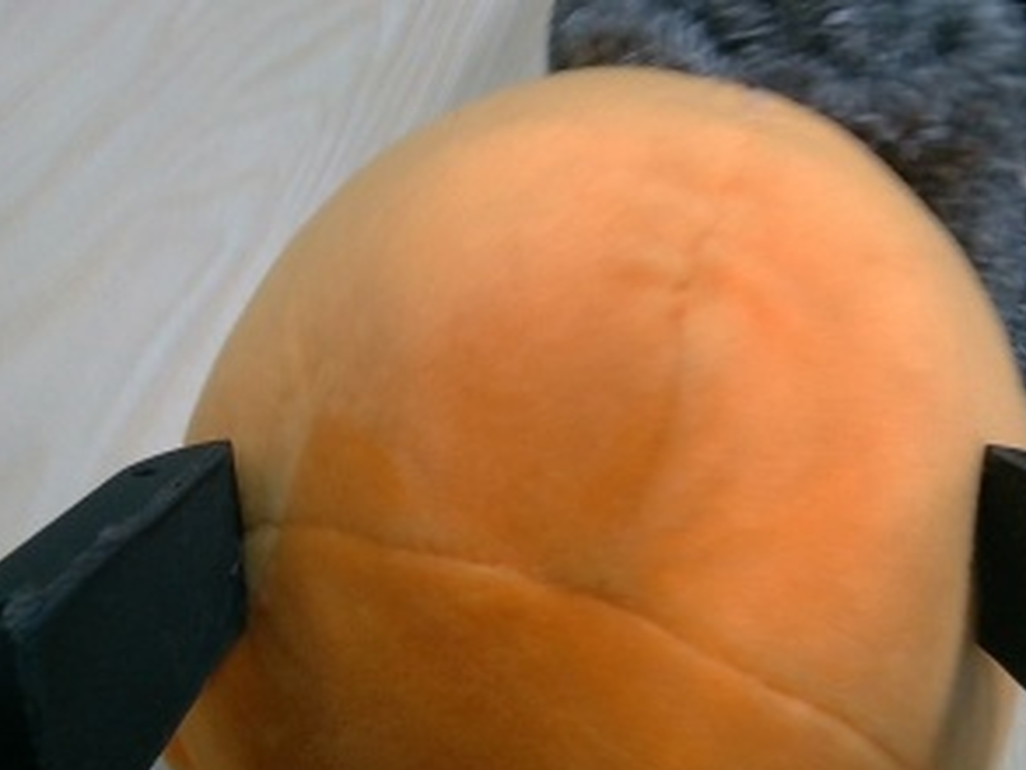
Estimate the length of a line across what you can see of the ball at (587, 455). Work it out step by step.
Real span ≈ 8.5 cm
Edges: (239, 455), (978, 455)
Span in pixels = 978 - 239 = 739 px
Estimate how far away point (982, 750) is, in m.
0.09
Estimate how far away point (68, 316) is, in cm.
18.7
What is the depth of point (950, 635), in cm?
8.0
